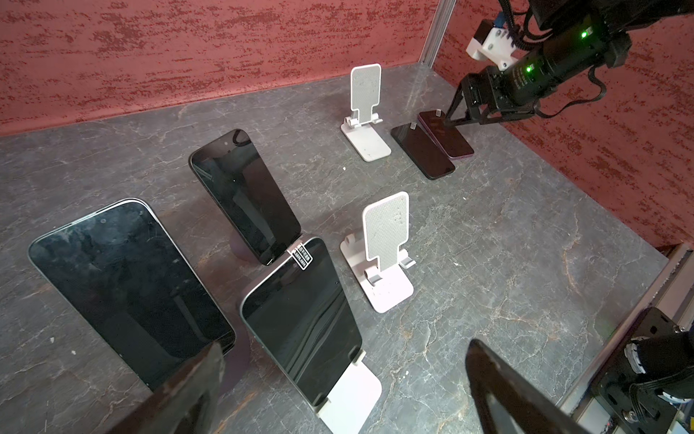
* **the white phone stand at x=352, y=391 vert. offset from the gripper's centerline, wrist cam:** down by 19.5 cm
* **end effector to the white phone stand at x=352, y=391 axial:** 9.8 cm
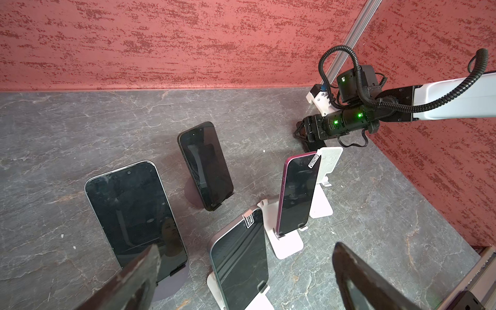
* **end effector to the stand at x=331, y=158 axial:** 27.8 cm
